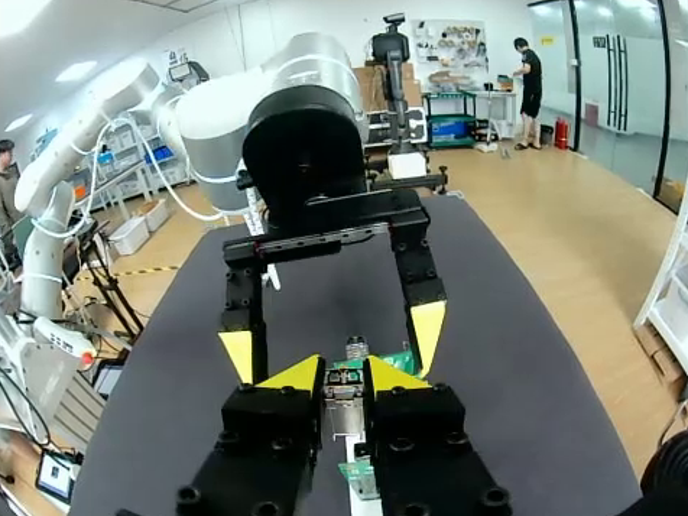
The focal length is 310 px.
Q: Depth-wise, how much farther is pixel (482, 51) than pixel (574, 174)? Answer in a sentence.
A: Along the optical axis, pixel (482, 51) lies beyond pixel (574, 174) by 2.1ft.
Q: Please report the distance between the lens and pixel (377, 18). Answer in a sentence.
A: The distance between the camera and pixel (377, 18) comes out to 9.5ft.
Q: I'd like to know which is nearer the camera: pixel (138, 239) or pixel (506, 74). Answer in a sentence.
A: Checking pixel (138, 239) against pixel (506, 74), the one with less depth is pixel (138, 239).
Q: what is distance between pixel (506, 74) and pixel (467, 165)
Answer in a sentence.
A: Pixel (506, 74) and pixel (467, 165) are 6.2ft apart.
Q: How do pixel (376, 349) and pixel (467, 165) compare, which is closer to the camera? Answer in a sentence.
A: Weighing pixel (376, 349) against pixel (467, 165) for camera distance, the nearer is pixel (376, 349).
Q: What's the spatial distance between pixel (574, 174) and pixel (482, 51)? Answer in a sentence.
A: The real-world distance between pixel (574, 174) and pixel (482, 51) is approximately 6.8ft.
